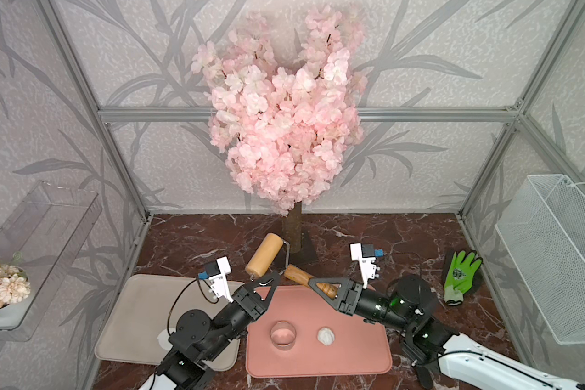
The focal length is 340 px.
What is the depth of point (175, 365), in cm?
59.1
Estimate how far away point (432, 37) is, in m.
0.836
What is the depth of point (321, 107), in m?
0.583
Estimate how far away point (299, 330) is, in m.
0.921
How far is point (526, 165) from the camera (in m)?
0.968
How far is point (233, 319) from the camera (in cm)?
62.6
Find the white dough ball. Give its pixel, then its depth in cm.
(325, 336), 89.9 cm
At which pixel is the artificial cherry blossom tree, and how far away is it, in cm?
(283, 132), 64.2 cm
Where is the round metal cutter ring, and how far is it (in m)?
(283, 333), 0.927 m
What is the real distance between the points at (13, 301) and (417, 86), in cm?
100.8
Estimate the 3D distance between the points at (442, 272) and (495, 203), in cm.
29.7
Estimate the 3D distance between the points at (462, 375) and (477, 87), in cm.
78.0
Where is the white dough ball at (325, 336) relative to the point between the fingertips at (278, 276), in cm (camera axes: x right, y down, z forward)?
12.0, 18.1, 21.1
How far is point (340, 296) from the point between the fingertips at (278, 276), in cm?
13.4
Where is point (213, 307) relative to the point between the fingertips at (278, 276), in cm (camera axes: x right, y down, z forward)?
-12.2, 5.4, -4.3
